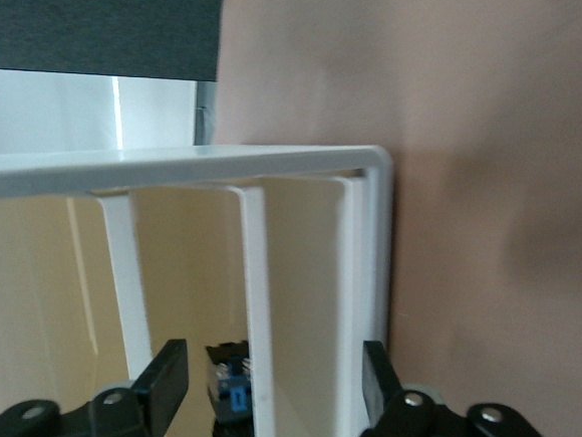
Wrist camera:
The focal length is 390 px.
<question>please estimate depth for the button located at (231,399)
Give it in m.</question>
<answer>0.249 m from the camera.</answer>
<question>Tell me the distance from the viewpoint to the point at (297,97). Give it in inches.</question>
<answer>14.3 in.</answer>
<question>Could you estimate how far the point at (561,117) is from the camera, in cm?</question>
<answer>It's 15.0 cm away.</answer>
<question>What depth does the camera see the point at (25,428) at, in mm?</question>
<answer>It's 97 mm away.</answer>
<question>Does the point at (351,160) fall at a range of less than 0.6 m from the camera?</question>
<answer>yes</answer>
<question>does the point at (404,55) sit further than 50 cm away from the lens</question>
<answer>no</answer>
